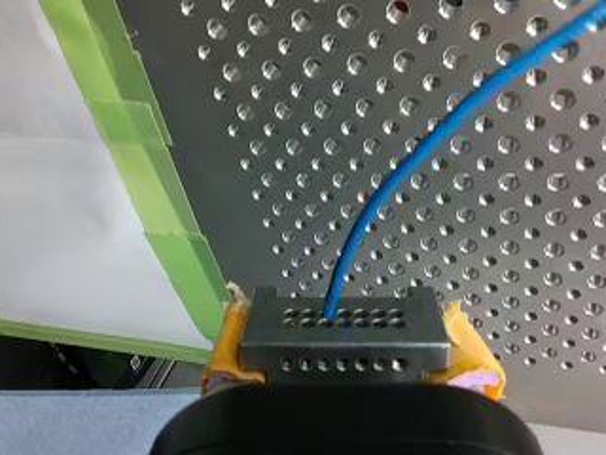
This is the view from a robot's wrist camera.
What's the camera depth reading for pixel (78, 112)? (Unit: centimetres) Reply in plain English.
The estimated depth of pixel (78, 112) from the camera is 32.0 centimeters.
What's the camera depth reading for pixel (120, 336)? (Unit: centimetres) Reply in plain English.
The estimated depth of pixel (120, 336) from the camera is 48.9 centimeters.
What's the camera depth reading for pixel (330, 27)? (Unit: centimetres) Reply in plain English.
The estimated depth of pixel (330, 27) from the camera is 23.5 centimeters.
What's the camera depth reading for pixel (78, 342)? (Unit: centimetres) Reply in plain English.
The estimated depth of pixel (78, 342) from the camera is 52.3 centimeters.
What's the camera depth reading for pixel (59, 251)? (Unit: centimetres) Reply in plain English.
The estimated depth of pixel (59, 251) from the camera is 42.8 centimeters.
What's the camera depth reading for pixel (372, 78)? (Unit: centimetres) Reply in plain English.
The estimated depth of pixel (372, 78) from the camera is 24.3 centimeters.
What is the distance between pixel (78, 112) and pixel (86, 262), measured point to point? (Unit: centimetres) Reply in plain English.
Pixel (78, 112) and pixel (86, 262) sit about 14.0 centimeters from each other.
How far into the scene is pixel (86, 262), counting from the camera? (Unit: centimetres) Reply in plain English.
Seen from the camera, pixel (86, 262) lies at a depth of 42.4 centimeters.
